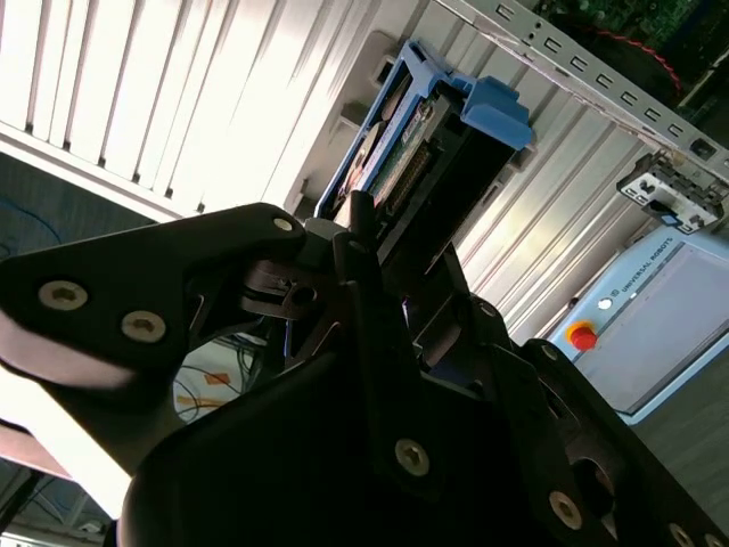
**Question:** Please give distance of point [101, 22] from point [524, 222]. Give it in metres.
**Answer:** about 0.50m

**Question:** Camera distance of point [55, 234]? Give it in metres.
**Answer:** about 1.52m

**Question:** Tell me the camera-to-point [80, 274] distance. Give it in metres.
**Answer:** about 0.07m

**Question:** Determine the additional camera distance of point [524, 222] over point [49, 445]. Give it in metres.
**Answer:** about 0.47m

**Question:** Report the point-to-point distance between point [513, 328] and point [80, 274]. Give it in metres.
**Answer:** about 0.61m

